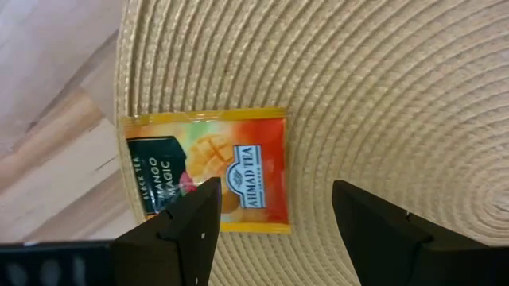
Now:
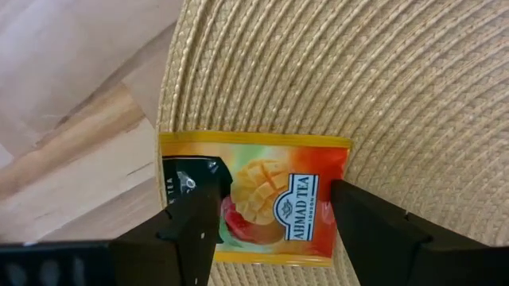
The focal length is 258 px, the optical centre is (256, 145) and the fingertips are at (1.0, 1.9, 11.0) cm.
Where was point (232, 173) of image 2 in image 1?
[185, 150]
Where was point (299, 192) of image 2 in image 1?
[245, 162]
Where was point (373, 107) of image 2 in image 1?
[299, 86]
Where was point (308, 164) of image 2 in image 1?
[249, 136]
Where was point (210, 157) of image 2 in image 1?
[165, 137]
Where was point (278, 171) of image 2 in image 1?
[224, 144]
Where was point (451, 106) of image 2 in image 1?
[366, 80]
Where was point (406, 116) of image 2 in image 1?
[329, 92]
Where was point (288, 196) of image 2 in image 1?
[236, 167]
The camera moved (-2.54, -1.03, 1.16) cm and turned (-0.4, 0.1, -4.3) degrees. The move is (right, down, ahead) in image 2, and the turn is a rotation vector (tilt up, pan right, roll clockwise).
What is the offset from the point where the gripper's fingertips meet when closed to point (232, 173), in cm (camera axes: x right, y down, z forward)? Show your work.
Match in image 1: (185, 150)
Lens distortion: small
Without the rotation = (185, 150) rotated by (0.4, -0.1, 4.3) degrees = (184, 143)
Disparity in x = 184 − 232 = -48 px
Pixels from centre = 184 − 256 = -72 px
Depth = (focal length × move right − pixels from centre × move ahead) ÷ disparity = (258 × (-2.54) − (-72) × 1.16) ÷ (-48) = (-655.32 − (-83.52)) ÷ (-48) = -571.8 ÷ (-48) = 11.9 cm
Right of the camera = (x − centre x) × depth ÷ focal length = (232 − 256) × 11.9 ÷ 258 = -1.1 cm
Down from the camera = (y − centre y) × depth ÷ focal length = (173 − 145) × 11.9 ÷ 258 = 1.3 cm
From the fingertips = (right, down, depth) − fingertips = (-1.1, 1.3, 11.9) − (1.0, 1.9, 11.0) = (-2.1, -0.6, 0.9) cm
Is that point where the fingertips would close? maybe
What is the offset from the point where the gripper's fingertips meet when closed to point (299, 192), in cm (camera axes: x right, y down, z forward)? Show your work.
Match in image 1: (245, 162)
Lens distortion: small
Without the rotation = (245, 162) rotated by (0.4, -0.1, 4.3) degrees = (243, 159)
Disparity in x = 243 − 299 = -56 px
Pixels from centre = 243 − 256 = -13 px
Depth = (focal length × move right − pixels from centre × move ahead) ÷ disparity = (258 × (-2.54) − (-13) × 1.16) ÷ (-56) = (-655.32 − (-15.08)) ÷ (-56) = -640.24 ÷ (-56) = 11.4 cm
Right of the camera = (x − centre x) × depth ÷ focal length = (299 − 256) × 11.4 ÷ 258 = 1.9 cm
Down from the camera = (y − centre y) × depth ÷ focal length = (192 − 145) × 11.4 ÷ 258 = 2.1 cm
From the fingertips = (right, down, depth) − fingertips = (1.9, 2.1, 11.4) − (1.0, 1.9, 11.0) = (0.9, 0.2, 0.4) cm
Is that point where the fingertips would close? yes
